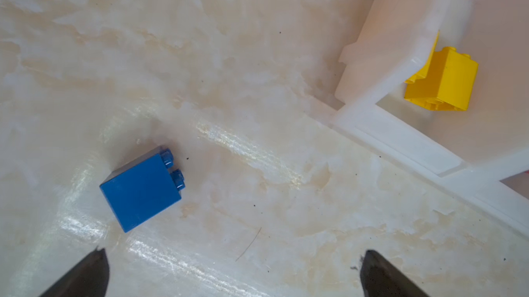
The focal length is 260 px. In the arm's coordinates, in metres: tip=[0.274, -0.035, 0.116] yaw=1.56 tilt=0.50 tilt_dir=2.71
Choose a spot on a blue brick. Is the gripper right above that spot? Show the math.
Blue brick: pixel (142, 189)
Spot straight below the gripper: (200, 182)
Gap right in the image ≈ -0.039 m
Gap up in the image ≈ 0.008 m (measured parallel to the ground, though from here the point appears below the landing spot)
Image right, in the arm's axes = (cos(yaw), sin(yaw)) = (cos(1.56), sin(1.56)) = (0.011, 1.000)
Image up, in the arm's axes = (-sin(yaw), cos(yaw)) = (-1.000, 0.011)
Move = gap right · image right + gap up · image up = -0.039 · (0.011, 1.000) + 0.008 · (-1.000, 0.011) = (-0.008, -0.039) m
New position = tip + move = (0.274, -0.035) + (-0.008, -0.039) = (0.266, -0.074) m
Distance to move = √((-0.008)² + (-0.039)²) = 0.040 m
Lined up (within 0.02 m)? 0.040 ≥ 0.02, so no
